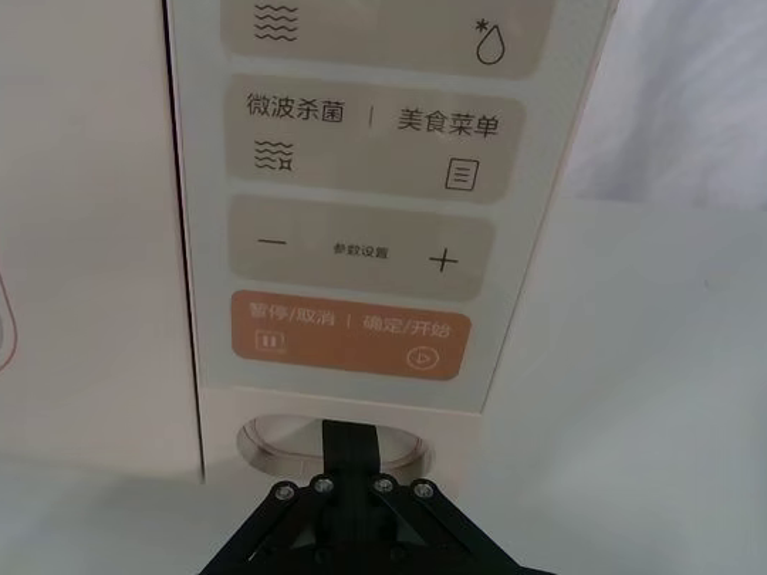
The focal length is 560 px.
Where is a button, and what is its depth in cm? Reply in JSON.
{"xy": [402, 452], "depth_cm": 17.0}
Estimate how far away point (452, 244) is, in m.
0.12
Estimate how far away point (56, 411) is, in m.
0.17
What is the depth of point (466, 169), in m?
0.11
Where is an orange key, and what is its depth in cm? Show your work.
Location: (351, 334)
Endpoints: (232, 323), (465, 348)
Apparent span = √((465 − 232)² + (348 − 323)²) = 234 px
True span ≈ 5.8 cm
Distance = focal length × true span / apparent span = 560 × 5.8 / 234 = 13.9 cm
